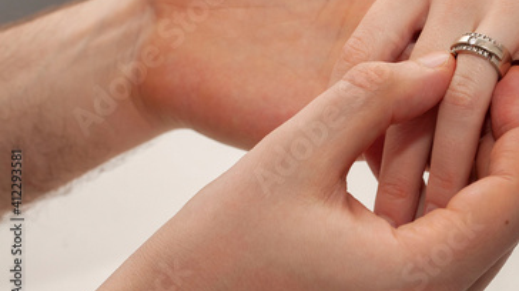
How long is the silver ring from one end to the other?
That's around 1.9 cm.
